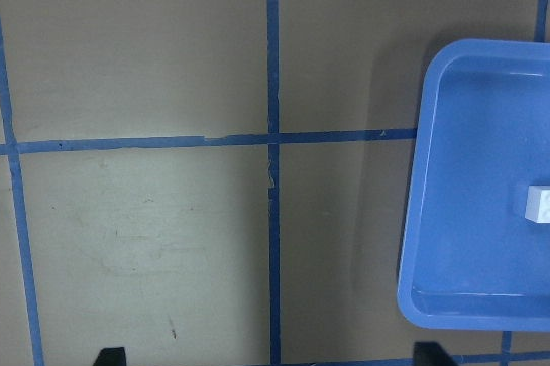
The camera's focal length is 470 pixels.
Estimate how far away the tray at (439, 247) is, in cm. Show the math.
True span ≈ 26.7 cm
Opposite edges: (473, 39), (473, 329)
Apparent span = 329 - 39 = 290 px
Depth = focal length * true span / apparent span = 470 * 26.7 / 290 = 43.3 cm
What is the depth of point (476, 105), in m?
0.432
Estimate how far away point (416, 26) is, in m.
0.418
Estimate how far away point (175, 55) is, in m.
0.420
